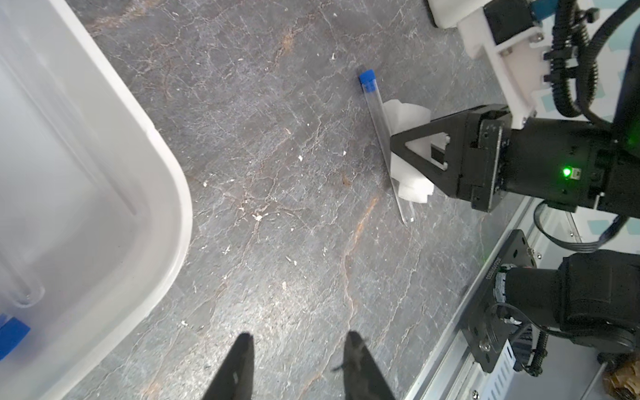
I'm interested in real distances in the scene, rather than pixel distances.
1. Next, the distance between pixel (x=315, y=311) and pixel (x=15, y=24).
265 mm
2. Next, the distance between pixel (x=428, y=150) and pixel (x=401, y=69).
128 mm
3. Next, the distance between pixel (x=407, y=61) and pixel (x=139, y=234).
346 mm
